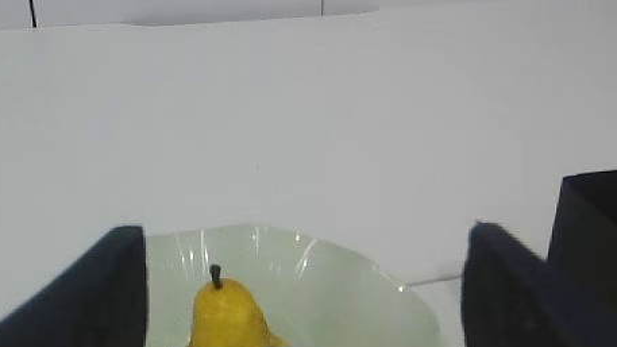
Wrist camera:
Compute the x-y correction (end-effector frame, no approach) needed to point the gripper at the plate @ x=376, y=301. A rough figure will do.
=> Move 4 cm to the right and 16 cm down to align with the plate.
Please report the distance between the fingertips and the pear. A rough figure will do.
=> Roughly 18 cm.
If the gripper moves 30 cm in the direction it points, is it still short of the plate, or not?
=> nope
